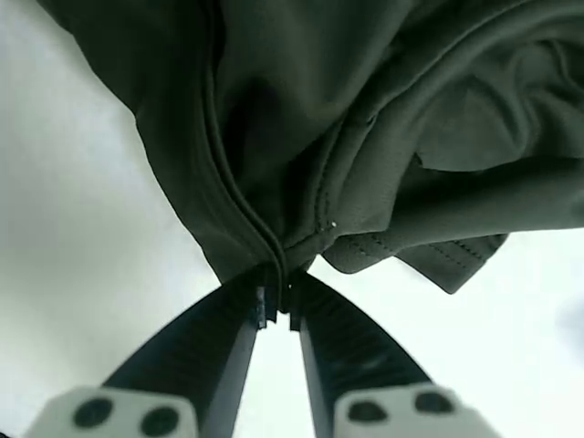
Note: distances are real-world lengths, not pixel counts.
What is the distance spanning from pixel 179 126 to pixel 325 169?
0.046 metres

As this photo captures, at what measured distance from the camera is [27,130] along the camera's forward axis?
146 mm

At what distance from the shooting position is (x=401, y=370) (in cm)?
8.7

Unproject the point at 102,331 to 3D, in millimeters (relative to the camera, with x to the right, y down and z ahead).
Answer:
(-88, 49, 182)

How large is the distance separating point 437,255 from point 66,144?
0.463 ft

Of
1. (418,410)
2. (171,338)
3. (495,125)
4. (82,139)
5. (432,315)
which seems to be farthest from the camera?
(432,315)

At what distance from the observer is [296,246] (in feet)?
0.424

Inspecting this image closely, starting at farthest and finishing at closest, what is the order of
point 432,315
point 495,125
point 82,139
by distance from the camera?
point 432,315 > point 82,139 > point 495,125

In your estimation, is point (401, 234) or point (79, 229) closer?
point (401, 234)

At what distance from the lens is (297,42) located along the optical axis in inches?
4.18

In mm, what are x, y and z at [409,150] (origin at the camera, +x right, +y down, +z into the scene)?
(32, -20, 122)

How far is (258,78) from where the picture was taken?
11.1 cm

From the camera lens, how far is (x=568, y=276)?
6.50 inches

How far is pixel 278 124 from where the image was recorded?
116 millimetres

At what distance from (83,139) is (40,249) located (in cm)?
5.2

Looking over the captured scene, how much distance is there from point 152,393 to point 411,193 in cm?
9.5

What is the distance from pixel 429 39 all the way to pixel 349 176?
0.138 feet

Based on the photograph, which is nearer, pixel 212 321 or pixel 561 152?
pixel 212 321

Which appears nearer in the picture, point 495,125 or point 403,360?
point 403,360

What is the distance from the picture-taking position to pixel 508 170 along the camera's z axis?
131 millimetres

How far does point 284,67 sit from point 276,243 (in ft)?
0.167

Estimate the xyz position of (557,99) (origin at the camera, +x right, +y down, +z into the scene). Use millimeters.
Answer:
(76, -36, 123)

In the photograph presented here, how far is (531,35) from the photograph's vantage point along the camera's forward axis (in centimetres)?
11.4
